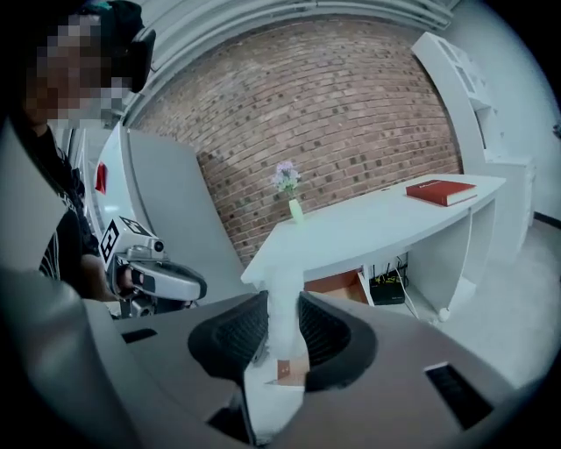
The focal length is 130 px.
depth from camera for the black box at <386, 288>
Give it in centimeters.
About 82.8 centimeters.
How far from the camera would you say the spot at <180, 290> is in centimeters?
About 12.6 centimeters.
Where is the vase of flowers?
The vase is standing on the white desk, in front of the brick wall.
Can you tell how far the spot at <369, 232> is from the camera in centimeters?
About 37.0 centimeters.
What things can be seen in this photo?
A white desk, a red book, a vase of flowers, a brick wall, white shelves, a black box with cables, a person and gripper jaws.
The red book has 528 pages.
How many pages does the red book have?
528 pages
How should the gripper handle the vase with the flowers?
Grip the vase gently around its body and keep it upright so that it doesn't tip over or crush the flowers.
